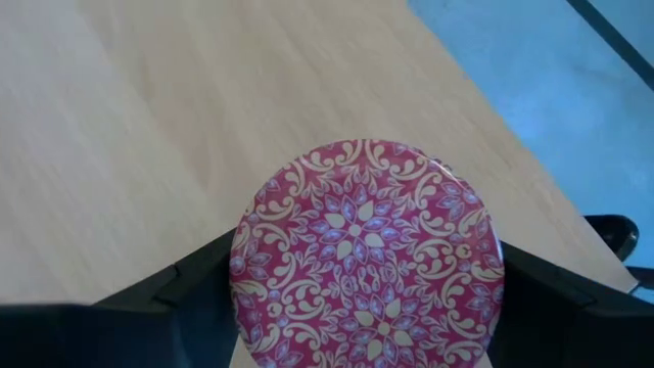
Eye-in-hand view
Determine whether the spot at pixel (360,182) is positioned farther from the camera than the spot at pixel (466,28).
no
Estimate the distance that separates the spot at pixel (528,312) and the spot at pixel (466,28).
The distance of the spot at pixel (528,312) from the spot at pixel (466,28) is about 144.8 centimeters.
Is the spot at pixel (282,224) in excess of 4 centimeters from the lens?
yes
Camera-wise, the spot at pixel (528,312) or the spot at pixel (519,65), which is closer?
Of the spot at pixel (528,312) and the spot at pixel (519,65), the shallower in depth is the spot at pixel (528,312).
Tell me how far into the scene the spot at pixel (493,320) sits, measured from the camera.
The distance from the camera to the spot at pixel (493,320) is 7.4 centimeters.
